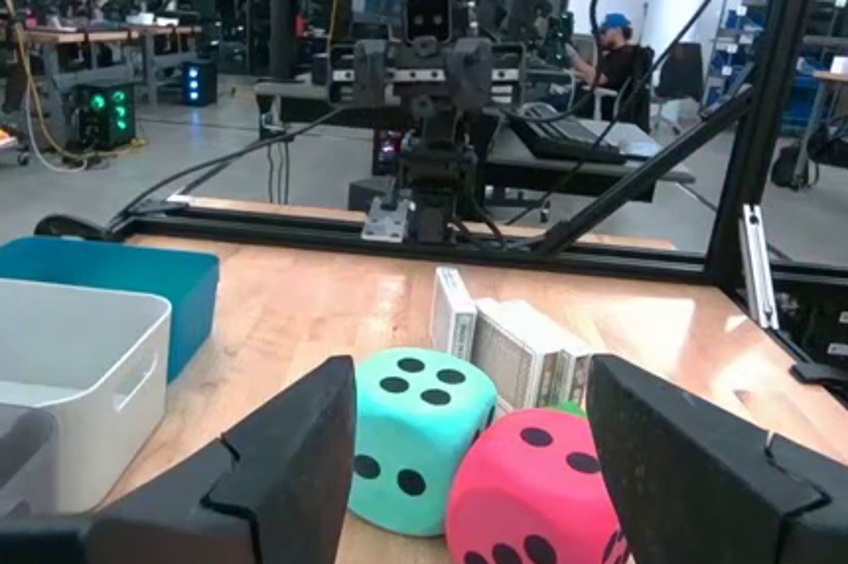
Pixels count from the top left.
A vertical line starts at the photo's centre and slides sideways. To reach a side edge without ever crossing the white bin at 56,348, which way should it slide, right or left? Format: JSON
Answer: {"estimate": "right"}
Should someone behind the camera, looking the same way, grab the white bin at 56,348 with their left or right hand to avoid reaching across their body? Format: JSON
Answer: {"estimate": "left"}
